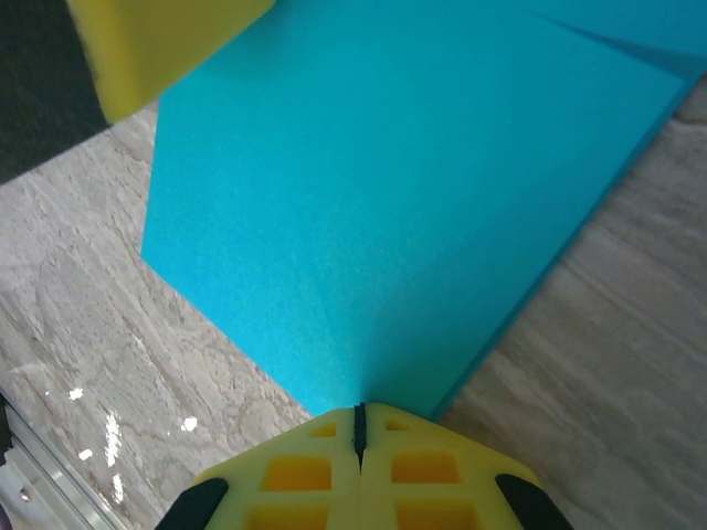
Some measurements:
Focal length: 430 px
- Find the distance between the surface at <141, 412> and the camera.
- 0.161 metres, roughly.
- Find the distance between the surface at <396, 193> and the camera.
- 0.076 metres, roughly.
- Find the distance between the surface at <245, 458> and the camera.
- 0.069 metres, roughly.
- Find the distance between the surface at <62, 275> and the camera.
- 0.165 metres, roughly.
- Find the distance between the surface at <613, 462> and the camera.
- 0.070 metres, roughly.
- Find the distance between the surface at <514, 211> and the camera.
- 0.066 metres, roughly.
